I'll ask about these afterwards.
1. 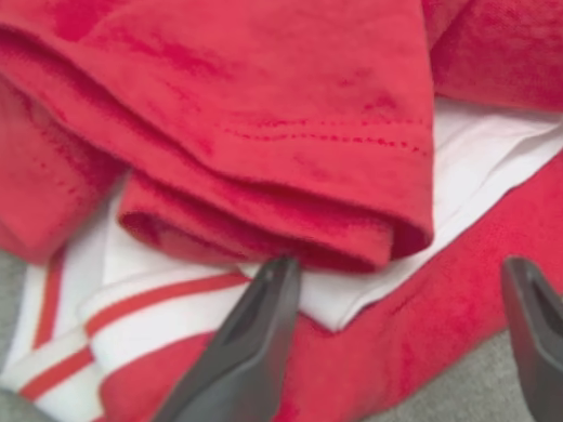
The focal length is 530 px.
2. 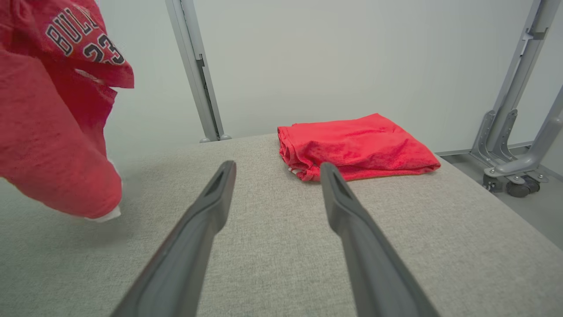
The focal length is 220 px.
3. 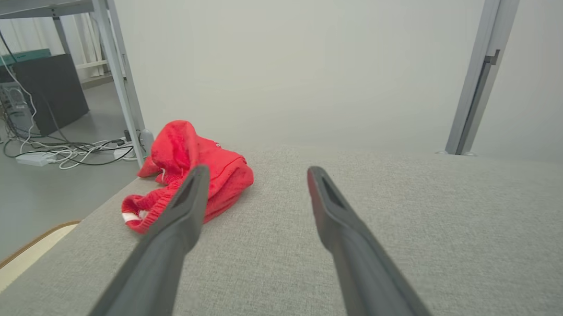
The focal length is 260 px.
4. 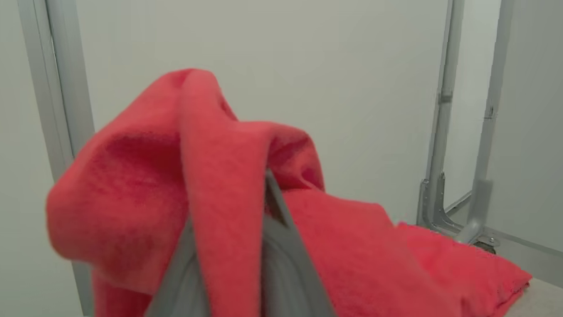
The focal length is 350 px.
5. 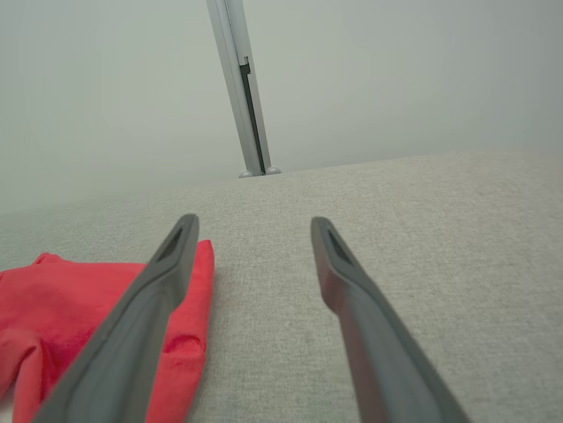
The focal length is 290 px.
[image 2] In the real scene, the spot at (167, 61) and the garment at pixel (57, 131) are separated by 52.5 centimeters, point to point.
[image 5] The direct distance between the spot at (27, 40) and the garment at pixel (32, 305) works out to 69.1 centimeters.
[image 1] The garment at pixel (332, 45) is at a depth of 11.1 centimeters.
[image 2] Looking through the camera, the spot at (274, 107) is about 69.8 centimeters away.
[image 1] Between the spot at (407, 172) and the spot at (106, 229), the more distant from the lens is the spot at (106, 229).
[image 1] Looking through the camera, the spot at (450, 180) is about 12.4 centimeters away.
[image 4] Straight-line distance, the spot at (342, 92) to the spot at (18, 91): 62.7 centimeters.
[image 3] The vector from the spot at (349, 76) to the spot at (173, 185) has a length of 55.3 centimeters.
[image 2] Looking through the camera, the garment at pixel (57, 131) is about 15.8 centimeters away.
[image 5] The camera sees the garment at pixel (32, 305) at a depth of 20.4 centimeters.
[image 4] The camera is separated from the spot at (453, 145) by 120.0 centimeters.
